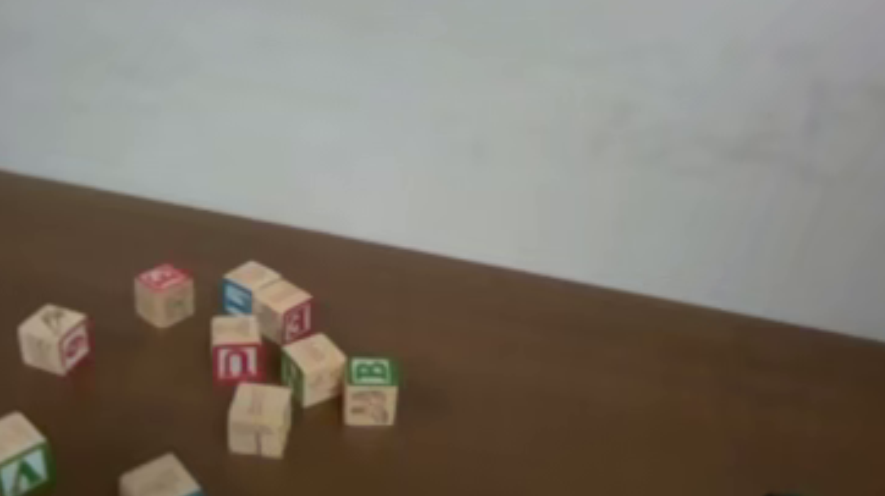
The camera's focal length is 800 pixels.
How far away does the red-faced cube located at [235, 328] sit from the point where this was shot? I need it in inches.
20.2in.

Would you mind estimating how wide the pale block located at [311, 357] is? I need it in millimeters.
42mm.

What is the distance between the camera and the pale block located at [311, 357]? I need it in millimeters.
492mm.

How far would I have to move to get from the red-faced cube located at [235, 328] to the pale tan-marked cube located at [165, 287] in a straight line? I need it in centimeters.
7.2cm.

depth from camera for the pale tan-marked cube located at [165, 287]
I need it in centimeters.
55.1cm.

